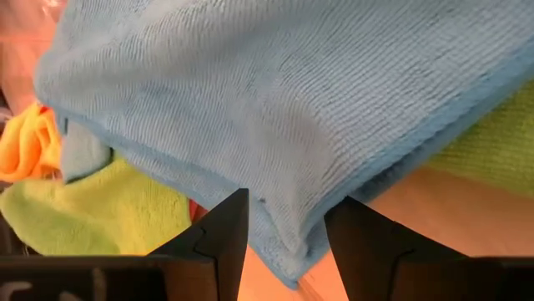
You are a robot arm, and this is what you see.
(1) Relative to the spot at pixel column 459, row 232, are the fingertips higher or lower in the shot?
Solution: Higher
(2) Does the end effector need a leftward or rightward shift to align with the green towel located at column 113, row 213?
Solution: Left
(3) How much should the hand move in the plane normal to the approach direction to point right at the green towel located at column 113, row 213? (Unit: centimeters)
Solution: Left: 13.9 centimeters, down: 7.3 centimeters
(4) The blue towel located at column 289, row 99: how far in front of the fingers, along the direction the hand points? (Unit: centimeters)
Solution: 0.7 centimeters
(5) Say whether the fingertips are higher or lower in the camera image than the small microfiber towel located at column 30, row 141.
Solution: Lower
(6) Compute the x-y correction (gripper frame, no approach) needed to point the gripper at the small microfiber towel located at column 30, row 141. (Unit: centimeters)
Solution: Left: 32.1 centimeters, down: 5.5 centimeters
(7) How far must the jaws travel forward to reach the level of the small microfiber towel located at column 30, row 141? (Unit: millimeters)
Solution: 240 millimeters
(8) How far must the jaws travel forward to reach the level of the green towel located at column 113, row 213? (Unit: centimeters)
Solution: 9.9 centimeters
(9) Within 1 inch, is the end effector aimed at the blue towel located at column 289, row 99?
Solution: No
